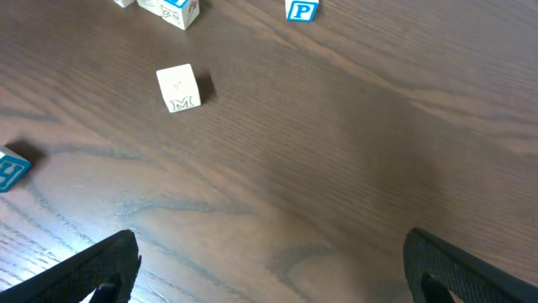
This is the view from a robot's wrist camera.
* **width of the block at pixel 176,78 in scene:** 1.2 inches
* **the cube at pixel 174,15 ↔ the block at pixel 176,78 distance:** 3.3 inches
